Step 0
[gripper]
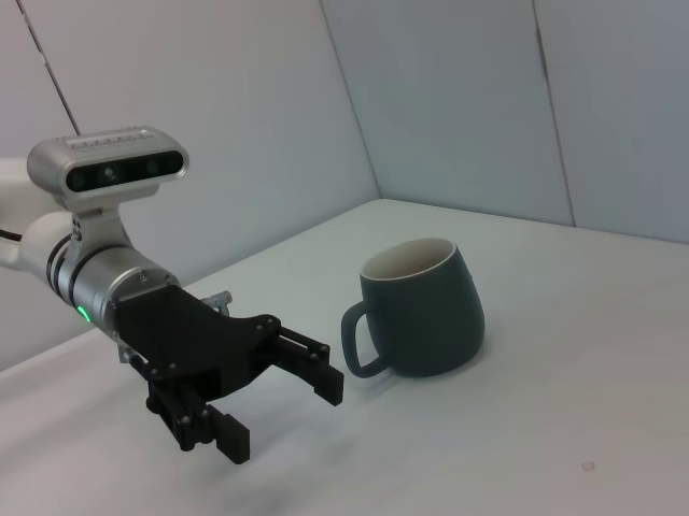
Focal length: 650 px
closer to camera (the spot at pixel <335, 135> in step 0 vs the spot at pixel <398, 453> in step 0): The spot at pixel <398, 453> in step 0
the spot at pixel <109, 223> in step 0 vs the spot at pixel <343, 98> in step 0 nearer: The spot at pixel <109, 223> in step 0
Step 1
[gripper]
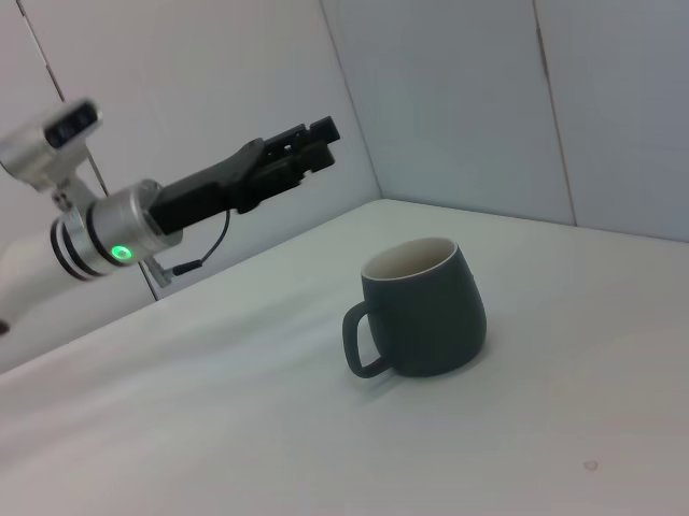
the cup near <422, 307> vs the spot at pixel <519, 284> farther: The spot at pixel <519, 284>
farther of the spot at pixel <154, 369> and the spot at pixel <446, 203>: The spot at pixel <446, 203>
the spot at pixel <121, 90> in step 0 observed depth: 32.4 inches
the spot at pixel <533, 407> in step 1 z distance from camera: 17.1 inches
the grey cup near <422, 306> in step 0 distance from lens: 19.0 inches
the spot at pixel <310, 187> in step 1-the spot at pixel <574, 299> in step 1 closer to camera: The spot at pixel <574, 299> in step 1
